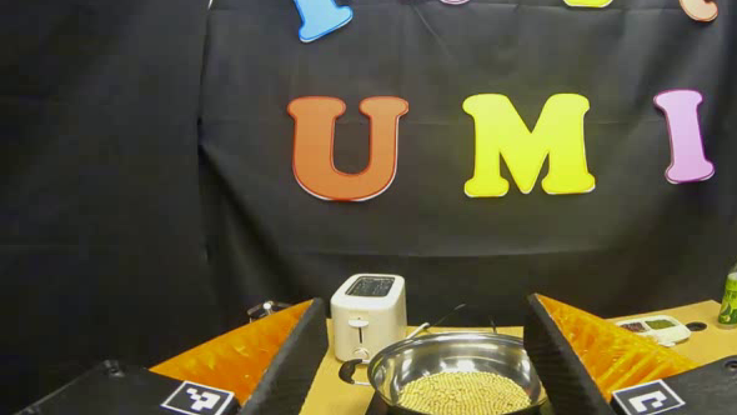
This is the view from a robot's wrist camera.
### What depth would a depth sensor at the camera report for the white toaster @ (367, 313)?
about 67.5 centimeters

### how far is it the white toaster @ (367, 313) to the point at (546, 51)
about 83.8 centimeters

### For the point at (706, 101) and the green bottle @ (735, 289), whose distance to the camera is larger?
the point at (706, 101)

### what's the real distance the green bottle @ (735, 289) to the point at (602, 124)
about 58.4 centimeters

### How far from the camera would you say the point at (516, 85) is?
about 91.8 centimeters

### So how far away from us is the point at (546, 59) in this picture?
about 89.3 centimeters

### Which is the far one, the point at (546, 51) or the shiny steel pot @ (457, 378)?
the point at (546, 51)

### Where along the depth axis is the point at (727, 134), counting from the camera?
about 74.2 centimeters

